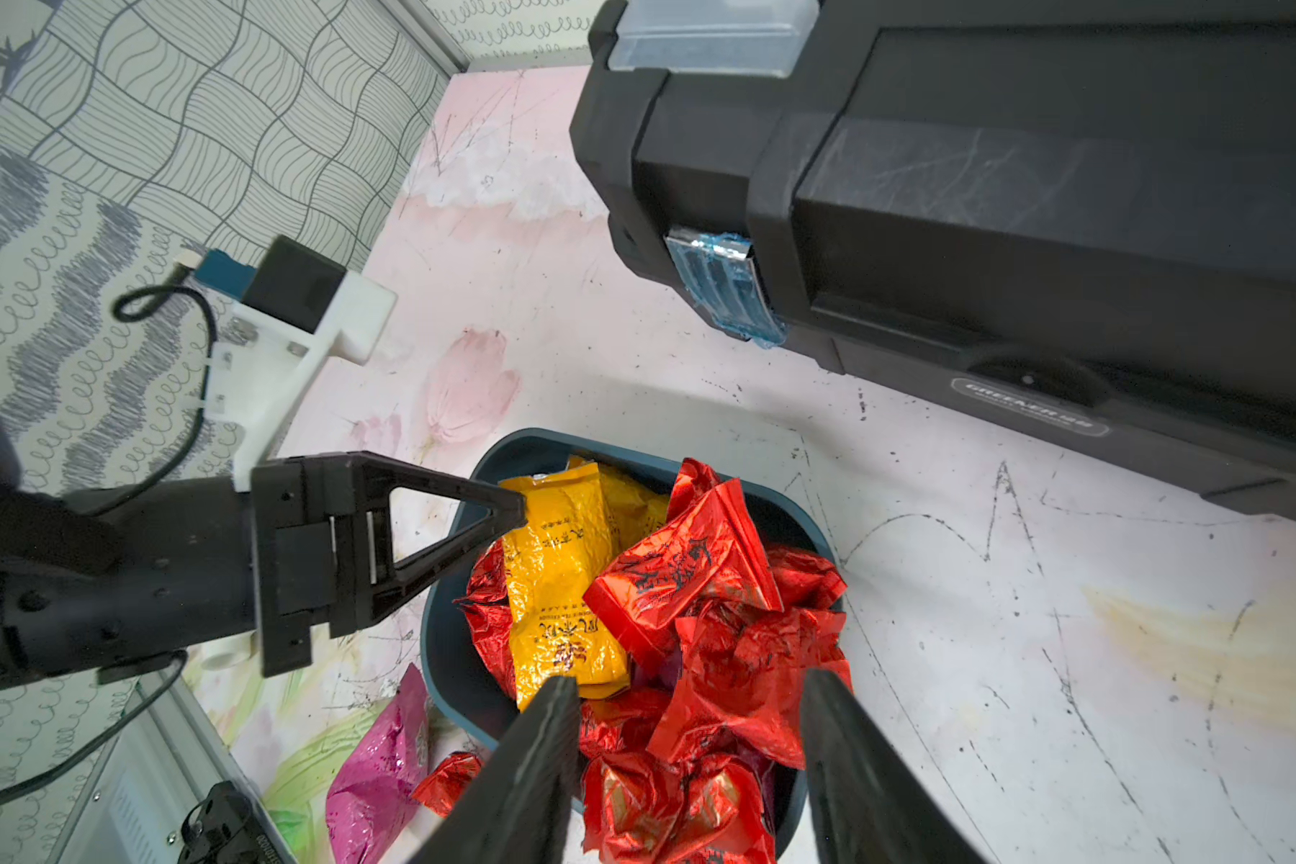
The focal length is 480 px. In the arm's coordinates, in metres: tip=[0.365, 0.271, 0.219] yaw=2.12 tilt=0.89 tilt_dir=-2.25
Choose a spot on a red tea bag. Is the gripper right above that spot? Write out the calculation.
Red tea bag: at (703, 559)
Going straight down, the gripper lands at: (793, 660)
Gap right in the image: about -0.038 m
Gap up in the image: about 0.037 m
Image right, in the arm's axes = (cos(yaw), sin(yaw)) = (cos(2.12), sin(2.12)) = (-0.522, 0.853)
Image up, in the arm's axes = (-sin(yaw), cos(yaw)) = (-0.853, -0.522)
Move = gap right * image right + gap up * image up = -0.038 * (-0.522, 0.853) + 0.037 * (-0.853, -0.522) = (-0.012, -0.052) m
New position = tip + move = (0.365, 0.271) + (-0.012, -0.052) = (0.353, 0.219) m
Distance to move = sqrt((-0.012)^2 + (-0.052)^2) = 0.053 m
Lined up (within 0.02 m)? 0.053 >= 0.02, so no
